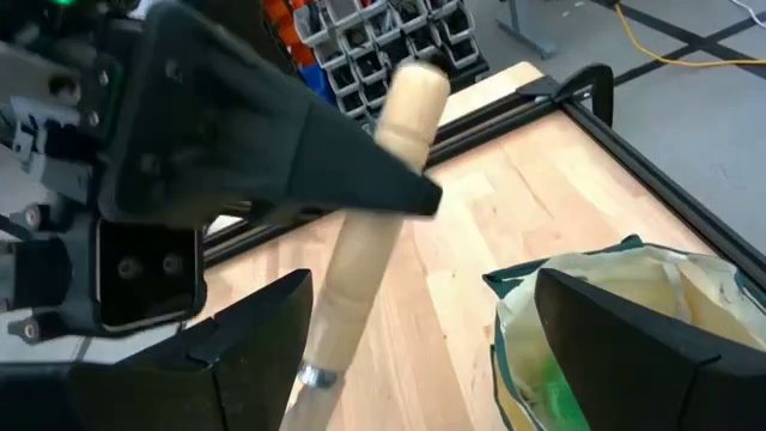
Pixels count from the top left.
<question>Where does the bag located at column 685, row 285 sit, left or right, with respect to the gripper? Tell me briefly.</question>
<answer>It's right for the bag.</answer>
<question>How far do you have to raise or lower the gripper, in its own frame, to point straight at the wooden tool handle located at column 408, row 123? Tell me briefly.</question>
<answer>Move 4.2 cm up.</answer>
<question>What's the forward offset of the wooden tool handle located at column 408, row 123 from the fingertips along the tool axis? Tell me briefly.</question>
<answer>Around 1.4 cm forward.</answer>
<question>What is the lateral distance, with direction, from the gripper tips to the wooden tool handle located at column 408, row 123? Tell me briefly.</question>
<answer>Best guess: 0.4 cm to the left.</answer>
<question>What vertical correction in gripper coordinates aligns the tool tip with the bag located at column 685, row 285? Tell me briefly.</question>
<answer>It's 8.8 cm down.</answer>
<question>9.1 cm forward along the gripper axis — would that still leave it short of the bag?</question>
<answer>yes</answer>
